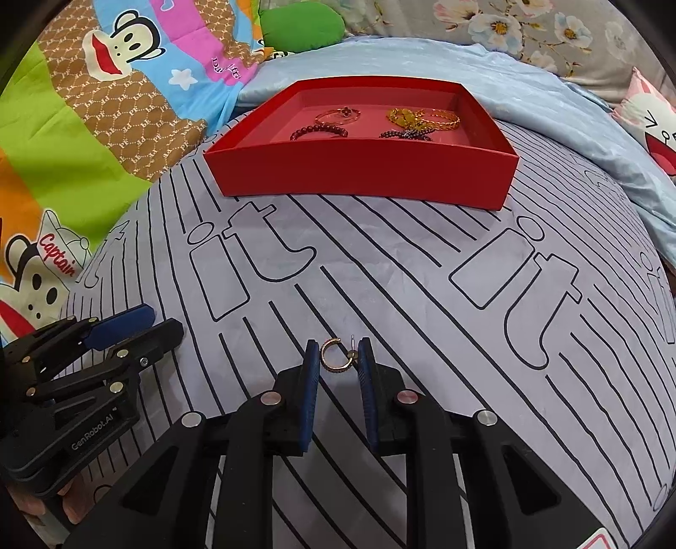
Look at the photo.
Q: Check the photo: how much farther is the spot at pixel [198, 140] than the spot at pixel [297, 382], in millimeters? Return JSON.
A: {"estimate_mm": 254}
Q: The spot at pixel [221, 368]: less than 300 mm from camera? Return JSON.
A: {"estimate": true}
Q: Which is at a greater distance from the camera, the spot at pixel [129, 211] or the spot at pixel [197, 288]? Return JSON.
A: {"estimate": "spot at pixel [129, 211]"}
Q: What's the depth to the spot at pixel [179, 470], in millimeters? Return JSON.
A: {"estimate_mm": 44}
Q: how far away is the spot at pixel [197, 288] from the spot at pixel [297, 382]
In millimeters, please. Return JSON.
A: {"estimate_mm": 116}
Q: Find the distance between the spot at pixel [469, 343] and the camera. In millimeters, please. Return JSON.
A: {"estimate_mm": 123}
